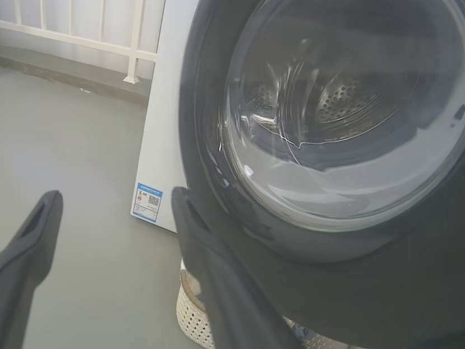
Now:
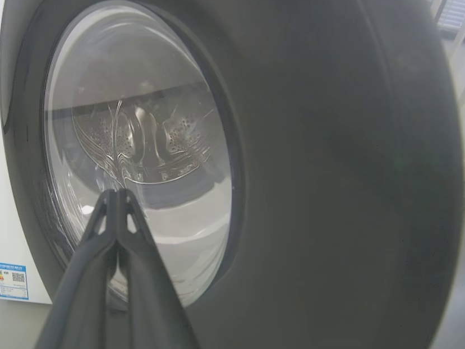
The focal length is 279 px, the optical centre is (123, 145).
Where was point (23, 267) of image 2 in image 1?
[160, 193]
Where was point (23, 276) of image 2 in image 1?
[158, 200]
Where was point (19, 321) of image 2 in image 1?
[146, 238]
